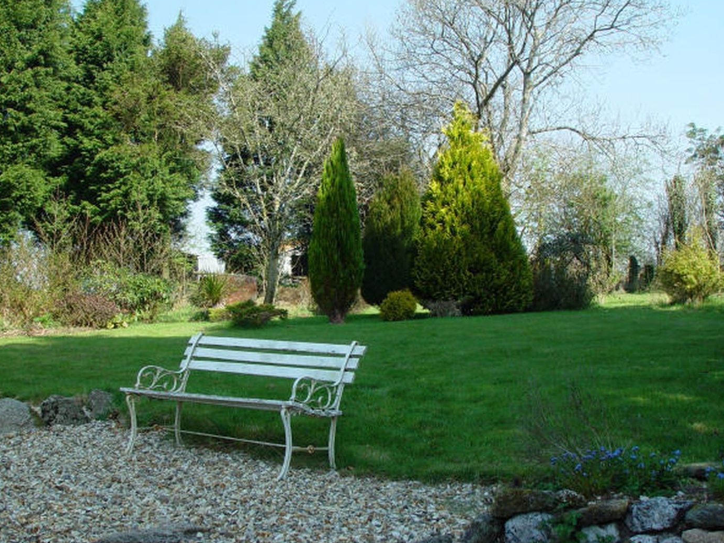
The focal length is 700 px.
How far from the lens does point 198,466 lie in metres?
5.13

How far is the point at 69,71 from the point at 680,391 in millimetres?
21228

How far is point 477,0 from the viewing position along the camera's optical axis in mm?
20169

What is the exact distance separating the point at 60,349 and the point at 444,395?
7002 mm

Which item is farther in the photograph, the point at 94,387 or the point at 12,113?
the point at 12,113

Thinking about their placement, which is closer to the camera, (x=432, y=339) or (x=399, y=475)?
(x=399, y=475)

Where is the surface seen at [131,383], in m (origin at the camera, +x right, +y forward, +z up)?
(-2.51, 7.63, -1.21)

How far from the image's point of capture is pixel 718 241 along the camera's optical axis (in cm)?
1970

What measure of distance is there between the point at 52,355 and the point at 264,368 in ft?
18.4

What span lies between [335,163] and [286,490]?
10.2m

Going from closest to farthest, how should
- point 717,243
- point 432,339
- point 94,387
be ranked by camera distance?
1. point 94,387
2. point 432,339
3. point 717,243

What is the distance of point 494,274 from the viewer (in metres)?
14.2

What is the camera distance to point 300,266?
2631cm

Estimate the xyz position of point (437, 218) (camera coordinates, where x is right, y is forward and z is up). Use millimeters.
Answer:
(1582, 14755, 1113)

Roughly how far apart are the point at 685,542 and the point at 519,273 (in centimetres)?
1180

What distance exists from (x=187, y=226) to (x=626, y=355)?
68.0 ft

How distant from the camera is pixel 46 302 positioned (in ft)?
48.9

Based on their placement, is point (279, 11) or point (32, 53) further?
point (279, 11)

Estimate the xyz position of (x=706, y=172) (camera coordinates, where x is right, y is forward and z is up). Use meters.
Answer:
(10.55, 21.63, 3.03)

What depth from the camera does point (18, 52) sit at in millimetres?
20496

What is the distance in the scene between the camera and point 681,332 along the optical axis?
893 centimetres

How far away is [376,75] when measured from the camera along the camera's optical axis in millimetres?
22520

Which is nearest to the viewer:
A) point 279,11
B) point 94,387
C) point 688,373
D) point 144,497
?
point 144,497
